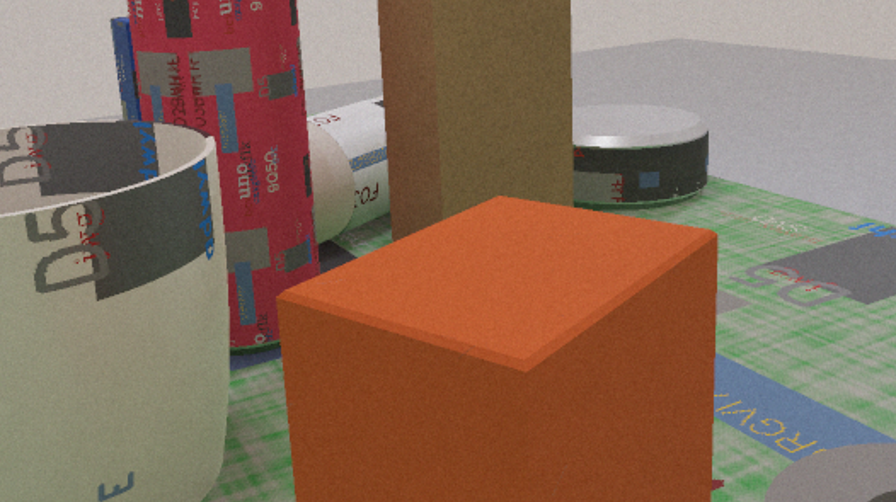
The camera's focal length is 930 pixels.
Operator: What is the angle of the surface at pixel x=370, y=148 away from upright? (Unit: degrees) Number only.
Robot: 29
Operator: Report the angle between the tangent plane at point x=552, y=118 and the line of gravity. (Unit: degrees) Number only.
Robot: 0
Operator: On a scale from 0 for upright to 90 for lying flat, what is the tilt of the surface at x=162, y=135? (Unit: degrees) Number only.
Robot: 0
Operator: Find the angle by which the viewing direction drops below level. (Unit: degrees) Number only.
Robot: 20
